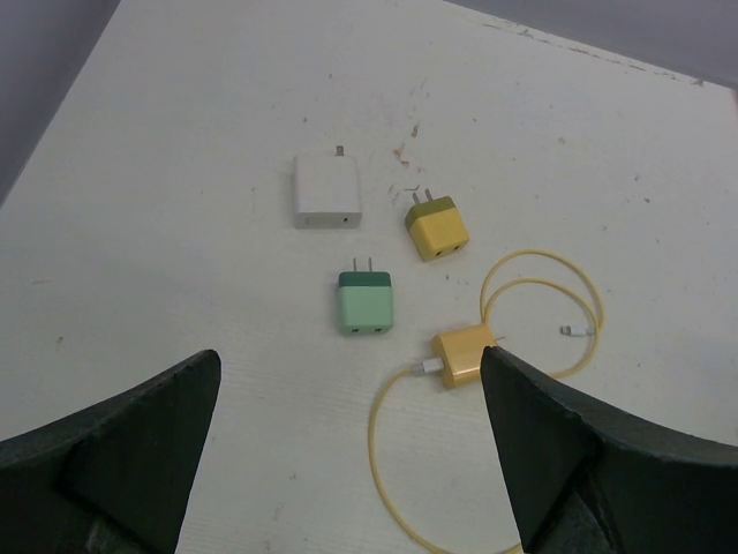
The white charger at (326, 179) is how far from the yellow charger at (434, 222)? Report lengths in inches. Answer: 4 inches
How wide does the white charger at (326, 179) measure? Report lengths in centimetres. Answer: 5 centimetres
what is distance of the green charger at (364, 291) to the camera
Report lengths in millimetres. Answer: 343 millimetres
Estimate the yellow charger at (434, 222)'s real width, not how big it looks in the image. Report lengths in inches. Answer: 2 inches
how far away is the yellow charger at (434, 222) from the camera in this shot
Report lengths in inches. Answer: 15 inches
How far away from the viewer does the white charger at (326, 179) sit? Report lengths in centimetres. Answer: 37 centimetres
